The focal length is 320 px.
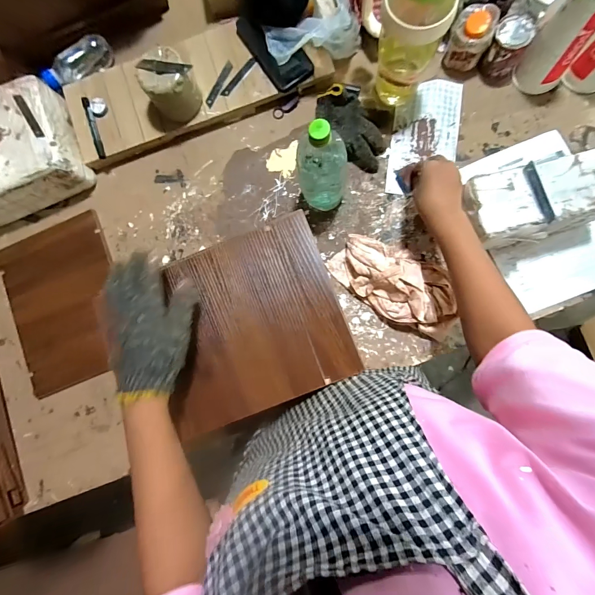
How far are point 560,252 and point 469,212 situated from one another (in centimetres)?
24.8

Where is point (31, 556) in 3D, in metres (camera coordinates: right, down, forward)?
(-1.300, 1.268, 1.573)

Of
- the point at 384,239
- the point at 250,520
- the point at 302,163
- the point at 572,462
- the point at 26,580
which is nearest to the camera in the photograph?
the point at 572,462

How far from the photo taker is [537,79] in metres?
0.613

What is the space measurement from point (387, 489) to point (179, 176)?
67.4 centimetres

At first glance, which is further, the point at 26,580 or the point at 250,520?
the point at 26,580

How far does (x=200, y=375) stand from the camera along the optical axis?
0.439 metres

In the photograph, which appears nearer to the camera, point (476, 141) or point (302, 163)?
point (302, 163)

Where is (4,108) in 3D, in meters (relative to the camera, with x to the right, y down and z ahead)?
(-0.545, -0.352, 0.603)

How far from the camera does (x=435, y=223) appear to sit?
49.5cm

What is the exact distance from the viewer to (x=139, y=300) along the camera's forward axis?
368mm

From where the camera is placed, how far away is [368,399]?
1.066ft

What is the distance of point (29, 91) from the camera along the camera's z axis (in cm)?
59.7

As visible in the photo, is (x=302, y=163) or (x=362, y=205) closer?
(x=302, y=163)

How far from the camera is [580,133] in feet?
2.079

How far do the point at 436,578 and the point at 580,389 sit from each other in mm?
214

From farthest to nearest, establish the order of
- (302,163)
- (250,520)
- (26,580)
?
(26,580) > (302,163) > (250,520)

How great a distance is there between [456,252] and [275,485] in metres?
0.389

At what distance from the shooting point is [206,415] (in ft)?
1.392

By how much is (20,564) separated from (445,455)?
229.9cm

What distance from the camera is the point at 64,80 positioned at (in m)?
0.668

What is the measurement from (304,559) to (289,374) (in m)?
0.228

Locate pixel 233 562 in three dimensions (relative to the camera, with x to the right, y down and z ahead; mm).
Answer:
(-50, 205, 247)
